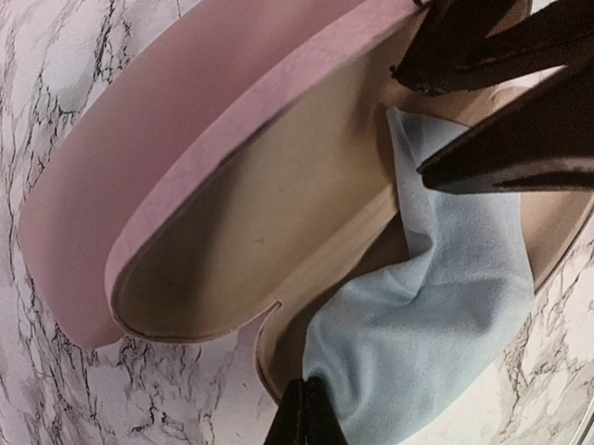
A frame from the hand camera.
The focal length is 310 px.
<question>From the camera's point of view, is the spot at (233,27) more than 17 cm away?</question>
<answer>No.</answer>
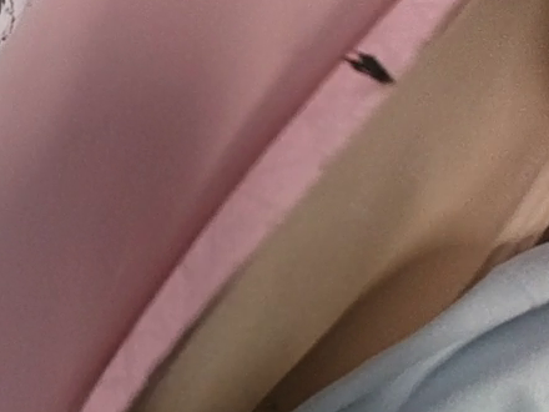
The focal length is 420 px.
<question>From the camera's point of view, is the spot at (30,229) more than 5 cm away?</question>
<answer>Yes.</answer>
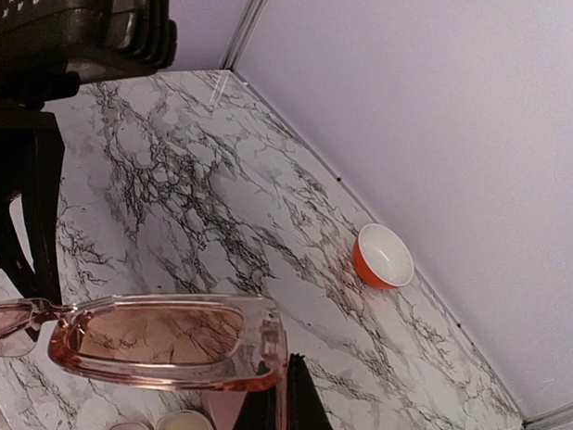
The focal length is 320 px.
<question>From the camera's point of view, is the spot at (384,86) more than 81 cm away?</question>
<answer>No.</answer>
